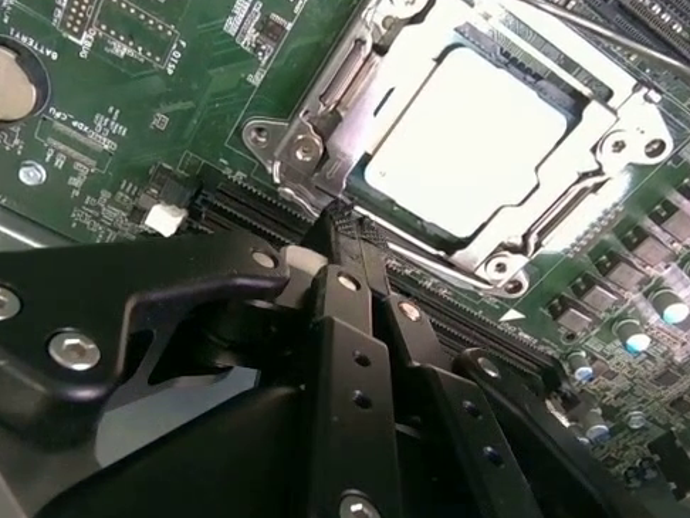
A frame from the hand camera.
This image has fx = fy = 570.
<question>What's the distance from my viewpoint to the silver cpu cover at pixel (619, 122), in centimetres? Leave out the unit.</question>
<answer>15.3</answer>
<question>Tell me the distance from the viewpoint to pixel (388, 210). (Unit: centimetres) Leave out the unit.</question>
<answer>16.6</answer>
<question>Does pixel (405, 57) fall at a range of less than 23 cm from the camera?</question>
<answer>yes</answer>
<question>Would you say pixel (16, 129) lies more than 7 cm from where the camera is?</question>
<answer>yes</answer>
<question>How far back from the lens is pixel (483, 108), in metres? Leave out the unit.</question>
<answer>0.147</answer>
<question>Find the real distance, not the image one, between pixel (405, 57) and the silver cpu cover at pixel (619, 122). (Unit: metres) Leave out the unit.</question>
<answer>0.060</answer>
